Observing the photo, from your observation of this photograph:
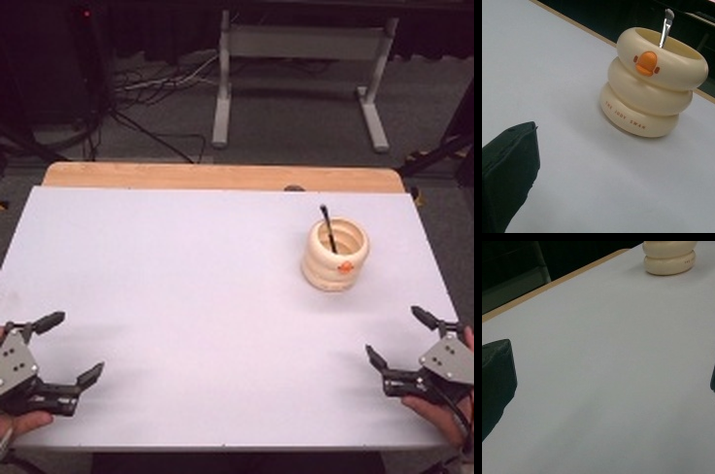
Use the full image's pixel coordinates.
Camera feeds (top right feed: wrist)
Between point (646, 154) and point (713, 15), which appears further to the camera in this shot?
point (713, 15)

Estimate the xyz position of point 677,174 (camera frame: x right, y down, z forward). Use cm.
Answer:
(8.2, 6.0, 21.4)

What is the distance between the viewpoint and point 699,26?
100.0 cm

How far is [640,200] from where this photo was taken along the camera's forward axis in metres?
0.176

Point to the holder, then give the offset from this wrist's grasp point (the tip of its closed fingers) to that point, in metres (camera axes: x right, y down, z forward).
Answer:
[655,83], offset (0.037, -0.038, 0.087)

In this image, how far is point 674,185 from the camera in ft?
0.656

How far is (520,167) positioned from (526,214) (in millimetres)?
85

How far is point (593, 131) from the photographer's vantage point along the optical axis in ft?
0.753

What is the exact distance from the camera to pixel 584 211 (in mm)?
156

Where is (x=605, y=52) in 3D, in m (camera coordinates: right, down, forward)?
(0.016, -0.132, 0.438)

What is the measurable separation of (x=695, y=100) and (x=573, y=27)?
1.083ft

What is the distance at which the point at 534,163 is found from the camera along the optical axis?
0.086 meters

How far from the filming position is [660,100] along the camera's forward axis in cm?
20.7

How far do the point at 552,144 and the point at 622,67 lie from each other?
0.339 feet

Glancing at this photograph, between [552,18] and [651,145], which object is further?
[552,18]

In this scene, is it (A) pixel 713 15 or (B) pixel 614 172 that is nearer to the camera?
(B) pixel 614 172

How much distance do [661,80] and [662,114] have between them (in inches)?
1.59

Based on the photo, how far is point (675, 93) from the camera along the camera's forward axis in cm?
20.7
